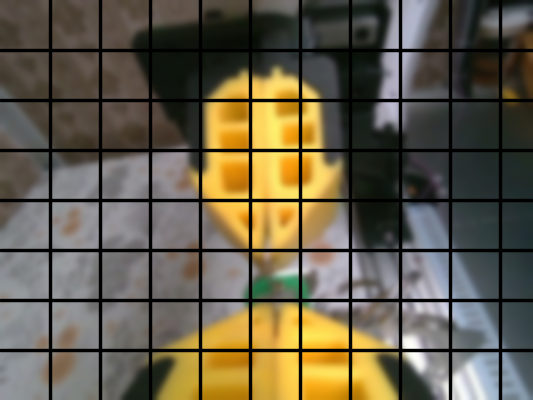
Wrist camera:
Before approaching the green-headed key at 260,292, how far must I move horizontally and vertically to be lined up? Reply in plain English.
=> To aim the arm at the green-headed key at 260,292, jog it 5 mm to the left and 1 mm up.
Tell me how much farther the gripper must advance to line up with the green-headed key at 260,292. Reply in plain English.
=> Counting only the direction the gripper points, the green-headed key at 260,292 is ahead of the jaw tips by 11 mm.
